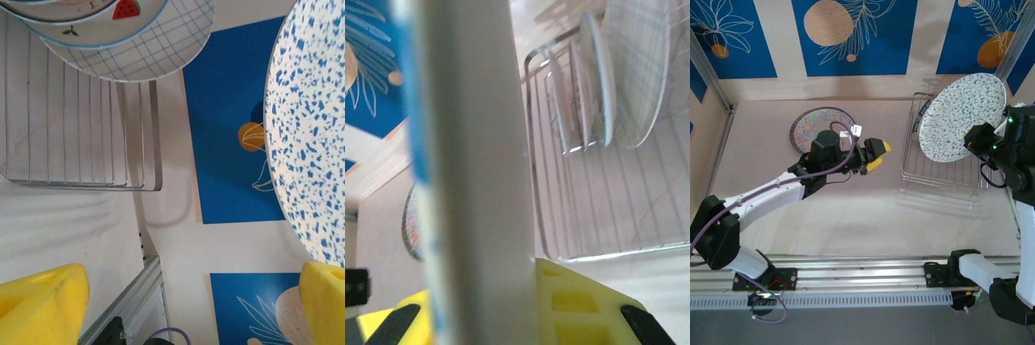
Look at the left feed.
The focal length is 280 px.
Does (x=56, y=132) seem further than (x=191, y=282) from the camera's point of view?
No

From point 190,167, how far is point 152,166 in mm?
93

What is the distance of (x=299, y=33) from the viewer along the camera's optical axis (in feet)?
0.602

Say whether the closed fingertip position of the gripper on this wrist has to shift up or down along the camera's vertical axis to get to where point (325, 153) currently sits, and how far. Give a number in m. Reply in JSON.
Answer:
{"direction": "up", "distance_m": 0.049}

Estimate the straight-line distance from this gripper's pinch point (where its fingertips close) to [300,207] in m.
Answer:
0.129

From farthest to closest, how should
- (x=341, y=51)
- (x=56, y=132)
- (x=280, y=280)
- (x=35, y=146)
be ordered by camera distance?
1. (x=280, y=280)
2. (x=56, y=132)
3. (x=35, y=146)
4. (x=341, y=51)

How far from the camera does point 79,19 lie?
0.295 m

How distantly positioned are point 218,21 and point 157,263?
22.28 inches

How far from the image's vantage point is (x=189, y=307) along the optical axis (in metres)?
0.711

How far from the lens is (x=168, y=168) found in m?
0.666

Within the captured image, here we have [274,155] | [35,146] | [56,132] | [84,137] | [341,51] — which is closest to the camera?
[274,155]

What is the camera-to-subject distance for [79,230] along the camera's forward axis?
444 mm

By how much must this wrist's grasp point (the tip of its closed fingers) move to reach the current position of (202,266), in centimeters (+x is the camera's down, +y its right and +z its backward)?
(19.4, 6.6, -58.9)

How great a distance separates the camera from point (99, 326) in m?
0.462

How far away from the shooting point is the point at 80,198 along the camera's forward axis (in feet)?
1.491

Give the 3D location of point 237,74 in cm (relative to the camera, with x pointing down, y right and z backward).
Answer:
(-20.6, 13.7, -58.5)

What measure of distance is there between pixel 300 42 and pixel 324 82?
36 mm

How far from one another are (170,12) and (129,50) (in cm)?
8.3

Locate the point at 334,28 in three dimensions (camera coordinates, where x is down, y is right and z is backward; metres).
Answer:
(-0.104, 0.117, -0.196)

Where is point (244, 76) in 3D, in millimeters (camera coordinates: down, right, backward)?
(-201, 150, -582)

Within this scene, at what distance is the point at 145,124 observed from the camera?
2.181 feet

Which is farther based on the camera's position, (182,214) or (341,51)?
(182,214)

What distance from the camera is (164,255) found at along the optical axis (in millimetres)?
708

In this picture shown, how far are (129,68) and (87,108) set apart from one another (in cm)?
15.4

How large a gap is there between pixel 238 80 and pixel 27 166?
1.419ft

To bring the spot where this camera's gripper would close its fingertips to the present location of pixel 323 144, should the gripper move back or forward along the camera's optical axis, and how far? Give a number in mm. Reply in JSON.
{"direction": "forward", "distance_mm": 113}

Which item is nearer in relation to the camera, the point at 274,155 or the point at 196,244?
the point at 274,155
